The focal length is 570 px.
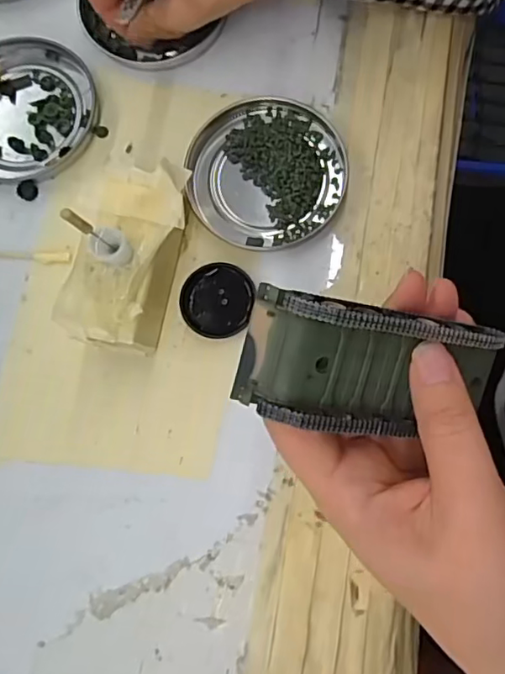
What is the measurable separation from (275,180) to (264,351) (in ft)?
0.389

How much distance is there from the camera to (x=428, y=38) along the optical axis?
10.89 inches

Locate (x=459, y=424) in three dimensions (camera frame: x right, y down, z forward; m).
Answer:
(0.069, 0.029, 0.184)

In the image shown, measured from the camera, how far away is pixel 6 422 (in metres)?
0.286

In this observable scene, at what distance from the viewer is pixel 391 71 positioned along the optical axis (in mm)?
275

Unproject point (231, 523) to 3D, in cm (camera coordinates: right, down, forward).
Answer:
(-0.8, 8.2, 26.6)

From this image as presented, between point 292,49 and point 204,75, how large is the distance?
50 mm

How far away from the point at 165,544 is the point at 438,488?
5.31 inches

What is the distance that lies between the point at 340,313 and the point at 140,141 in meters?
0.170

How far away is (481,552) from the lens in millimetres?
179

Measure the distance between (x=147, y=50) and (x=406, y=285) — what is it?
0.658 ft

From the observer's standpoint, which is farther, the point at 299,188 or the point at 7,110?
the point at 7,110

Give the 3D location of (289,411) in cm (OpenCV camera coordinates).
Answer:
(1.3, 2.4, 19.3)

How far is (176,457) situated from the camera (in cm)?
27.3

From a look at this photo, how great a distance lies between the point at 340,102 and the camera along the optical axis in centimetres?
28.1

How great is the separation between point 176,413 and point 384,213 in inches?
5.50

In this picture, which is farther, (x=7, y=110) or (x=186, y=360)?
(x=7, y=110)

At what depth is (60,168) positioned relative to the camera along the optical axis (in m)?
0.298

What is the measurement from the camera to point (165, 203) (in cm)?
25.3

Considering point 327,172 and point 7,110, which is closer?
point 327,172

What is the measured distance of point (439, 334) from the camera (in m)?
0.193
